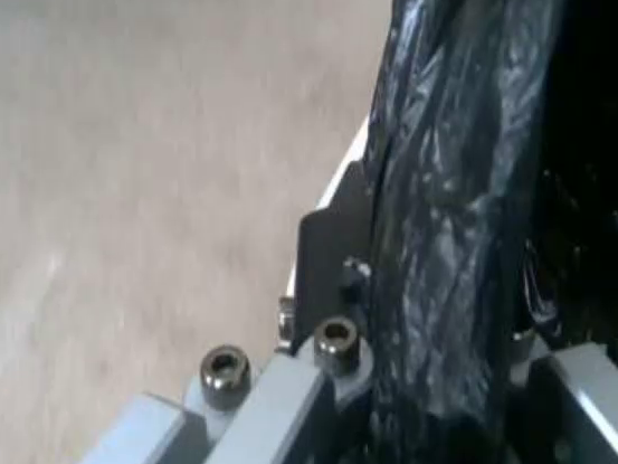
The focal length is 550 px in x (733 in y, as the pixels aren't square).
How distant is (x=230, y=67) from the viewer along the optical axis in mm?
616

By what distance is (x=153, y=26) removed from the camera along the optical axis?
2.193ft

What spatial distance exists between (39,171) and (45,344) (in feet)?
0.542

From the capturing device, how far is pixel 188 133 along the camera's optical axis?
58.2 centimetres

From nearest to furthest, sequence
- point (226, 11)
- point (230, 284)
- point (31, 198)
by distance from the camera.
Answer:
point (230, 284), point (31, 198), point (226, 11)

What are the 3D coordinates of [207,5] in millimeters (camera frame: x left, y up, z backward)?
(124, 209, -670)

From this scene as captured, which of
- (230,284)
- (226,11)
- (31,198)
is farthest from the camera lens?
(226,11)

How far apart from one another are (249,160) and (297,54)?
119mm

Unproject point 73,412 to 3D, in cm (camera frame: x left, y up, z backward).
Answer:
(19.8, -11.4, -46.6)

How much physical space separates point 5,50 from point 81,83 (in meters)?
0.133

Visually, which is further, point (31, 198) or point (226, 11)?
point (226, 11)

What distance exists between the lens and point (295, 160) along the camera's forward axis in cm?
54.5

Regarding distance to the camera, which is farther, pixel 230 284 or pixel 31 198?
pixel 31 198

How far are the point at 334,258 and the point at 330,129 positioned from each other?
43.7 cm

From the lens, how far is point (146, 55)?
25.49 inches

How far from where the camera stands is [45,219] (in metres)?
0.562

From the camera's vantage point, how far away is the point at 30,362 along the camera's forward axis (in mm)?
492

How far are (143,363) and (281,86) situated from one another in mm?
258

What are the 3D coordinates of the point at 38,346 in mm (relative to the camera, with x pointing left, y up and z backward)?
(243, -77, -498)

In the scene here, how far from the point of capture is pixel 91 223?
55.0cm

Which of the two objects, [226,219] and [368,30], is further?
[368,30]

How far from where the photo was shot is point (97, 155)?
58.9cm

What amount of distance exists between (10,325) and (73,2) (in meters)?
0.354
